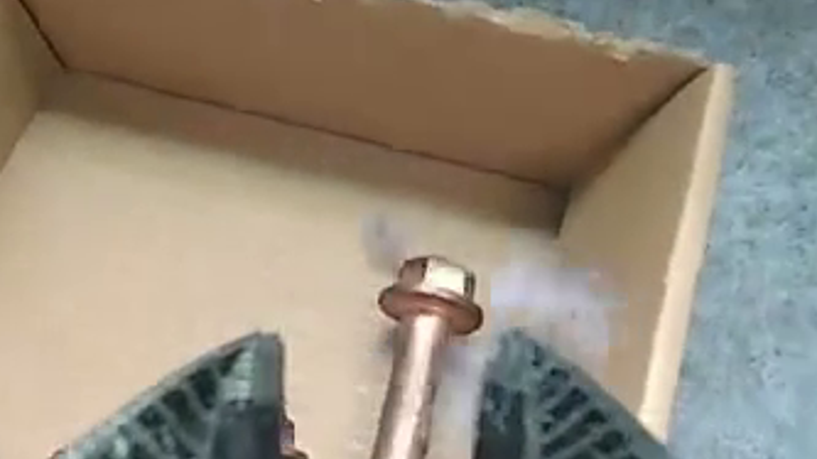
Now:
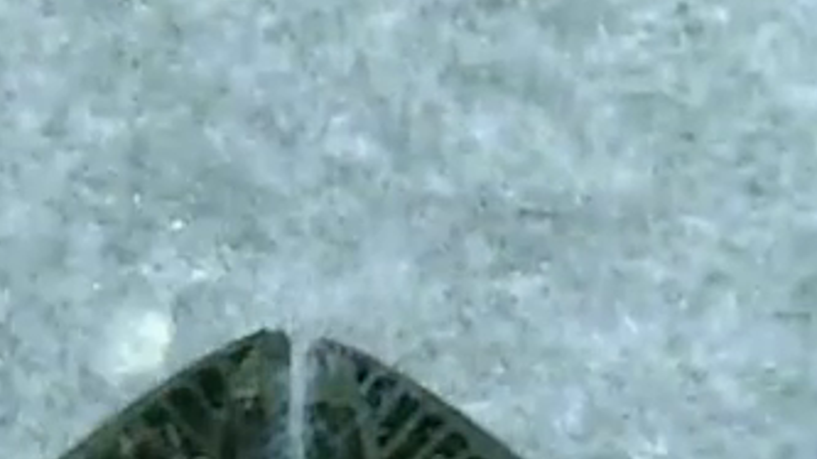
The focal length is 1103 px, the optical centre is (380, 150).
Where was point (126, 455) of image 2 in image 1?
on the gripper
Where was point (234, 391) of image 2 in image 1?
on the gripper
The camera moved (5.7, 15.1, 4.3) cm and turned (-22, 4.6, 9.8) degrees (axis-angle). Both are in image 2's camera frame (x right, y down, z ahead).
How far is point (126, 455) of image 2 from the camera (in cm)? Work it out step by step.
In image 1: it moves with the camera, so can't triangulate
Depth: about 10.2 cm
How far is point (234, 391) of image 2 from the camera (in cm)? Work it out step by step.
In image 1: it moves with the camera, so can't triangulate
Depth: about 11.1 cm
